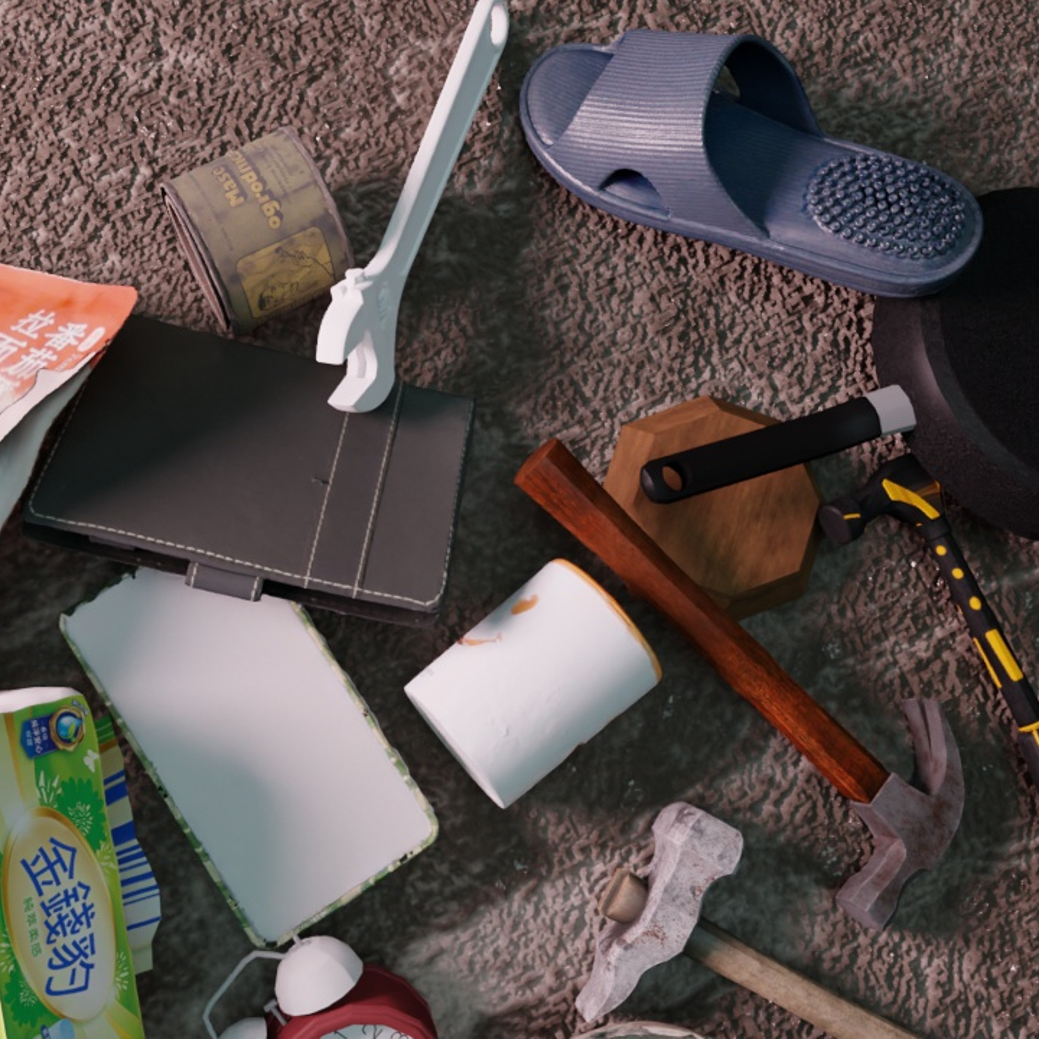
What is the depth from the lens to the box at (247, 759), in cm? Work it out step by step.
Edge pixels: (140, 568), (350, 901)
True size across the line of sight ≈ 20.4 cm
Size in pixels = √((350 - 140)² + (901 - 568)²) = 394 px
Focal length ≈ 1320 px
Distance from the camera = focal length · true size / size in pixels = 1320 · 20.4 / 394 = 68.3 cm
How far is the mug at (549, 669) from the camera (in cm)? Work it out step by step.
Edge pixels: (448, 750), (621, 608)
True size across the line of sight ≈ 11.5 cm
Size in pixels = √((621 - 448)² + (750 - 608)²) = 224 px
Distance from the camera = focal length · true size / size in pixels = 1320 · 11.5 / 224 = 67.8 cm
